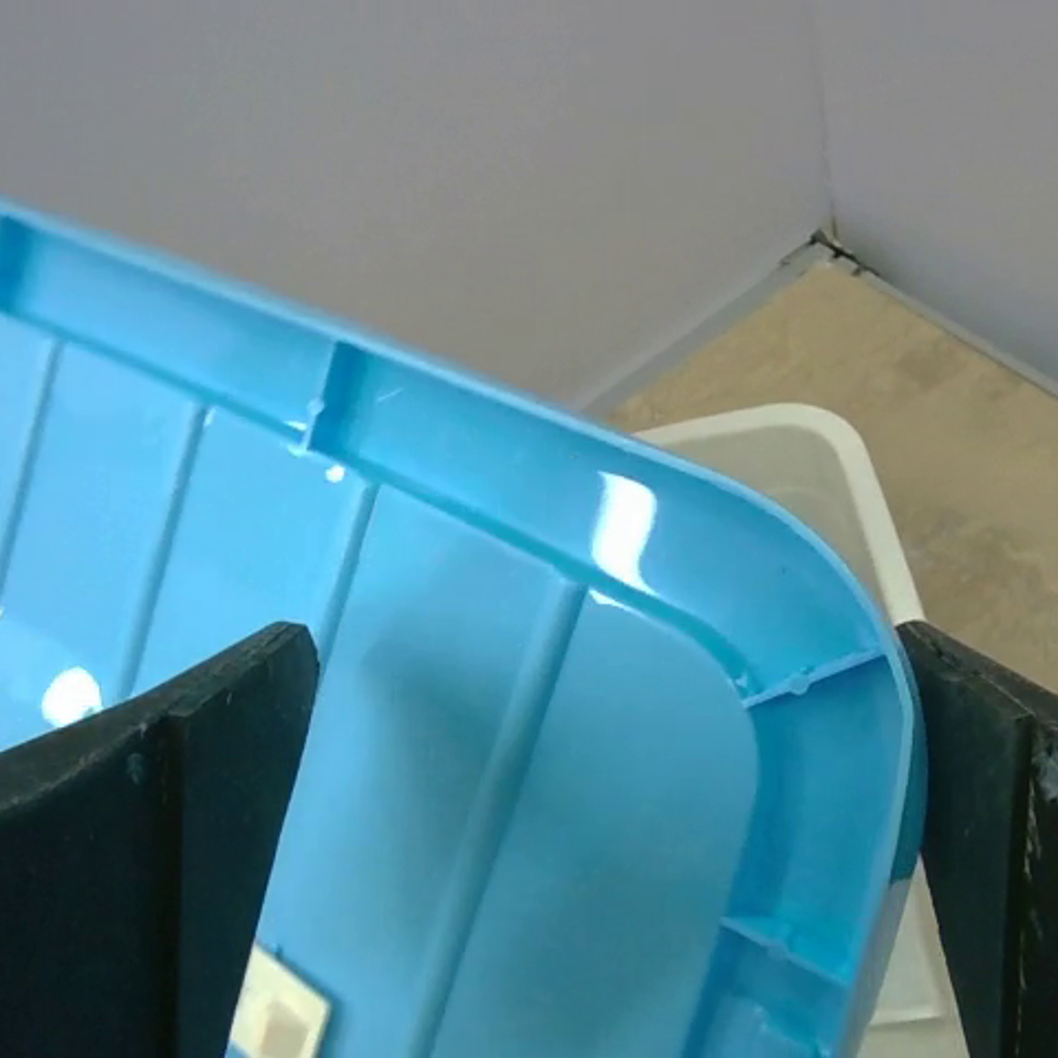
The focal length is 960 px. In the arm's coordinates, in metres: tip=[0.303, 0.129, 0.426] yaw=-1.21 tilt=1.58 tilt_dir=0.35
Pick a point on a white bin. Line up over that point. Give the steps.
White bin: at (779, 446)
Going straight down, the gripper lands at: (602, 652)
Offset right in the picture ≈ 0.019 m
Offset up in the picture ≈ 0.257 m
Picture right, in the arm's axes = (cos(yaw), sin(yaw)) = (cos(-1.21), sin(-1.21)) = (0.353, -0.936)
Picture up, in the arm's axes = (-sin(yaw), cos(yaw)) = (0.936, 0.353)
Move = offset right × picture right + offset up × picture up = 0.019 × (0.353, -0.936) + 0.257 × (0.936, 0.353) = (0.247, 0.073) m
Goal = tip + move = (0.303, 0.129) + (0.247, 0.073) = (0.550, 0.202) m
Distance to move = √(0.247² + 0.073²) = 0.258 m
Already lined up (within 0.02 m)? 0.258 ≥ 0.02, so no
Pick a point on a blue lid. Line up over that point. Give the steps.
Blue lid: at (40, 461)
Going straight down, the gripper lands at: (602, 652)
Offset right in the picture ≈ -0.109 m
Offset up in the picture ≈ 0.051 m
Picture right, in the arm's axes = (cos(yaw), sin(yaw)) = (cos(-1.21), sin(-1.21)) = (0.353, -0.936)
Picture up, in the arm's axes = (-sin(yaw), cos(yaw)) = (0.936, 0.353)
Move = offset right × picture right + offset up × picture up = -0.109 × (0.353, -0.936) + 0.051 × (0.936, 0.353) = (0.009, 0.120) m
Goal = tip + move = (0.303, 0.129) + (0.009, 0.120) = (0.312, 0.249) m
Distance to move = √(0.009² + 0.120²) = 0.120 m
Already lined up (within 0.02 m)? 0.120 ≥ 0.02, so no
